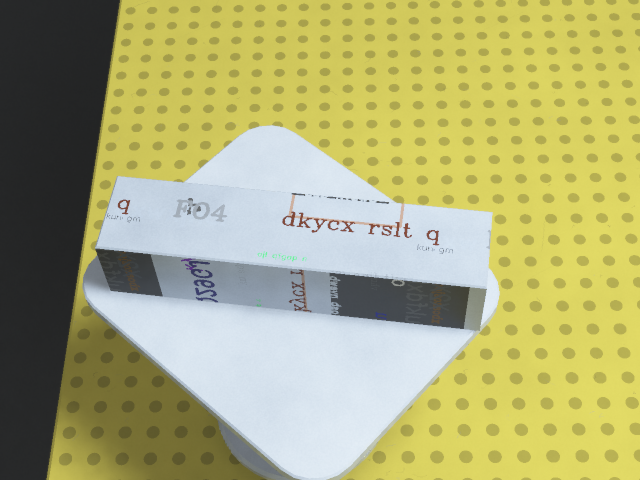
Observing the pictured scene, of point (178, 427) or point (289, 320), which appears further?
point (178, 427)

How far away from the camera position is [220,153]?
57.8 cm

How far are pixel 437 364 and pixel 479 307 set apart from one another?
3.3 cm

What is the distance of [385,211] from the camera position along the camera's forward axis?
0.506 m

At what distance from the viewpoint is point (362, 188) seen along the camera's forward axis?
1.843ft

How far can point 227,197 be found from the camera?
1.684ft

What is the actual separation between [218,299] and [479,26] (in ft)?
1.233

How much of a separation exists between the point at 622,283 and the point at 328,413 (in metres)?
0.267

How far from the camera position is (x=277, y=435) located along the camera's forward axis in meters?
0.488

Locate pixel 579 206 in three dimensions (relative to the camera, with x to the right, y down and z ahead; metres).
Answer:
(0.168, -0.022, 0.715)

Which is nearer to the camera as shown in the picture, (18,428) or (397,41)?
(397,41)

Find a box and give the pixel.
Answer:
(297,252)

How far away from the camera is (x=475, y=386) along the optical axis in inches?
25.46

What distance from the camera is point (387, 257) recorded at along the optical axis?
49.2cm

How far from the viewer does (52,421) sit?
1334 millimetres

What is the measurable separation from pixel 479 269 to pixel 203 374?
134 millimetres

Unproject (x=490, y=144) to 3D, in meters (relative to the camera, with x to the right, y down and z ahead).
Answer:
(0.115, -0.064, 0.746)

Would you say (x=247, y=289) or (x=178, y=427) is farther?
(x=178, y=427)
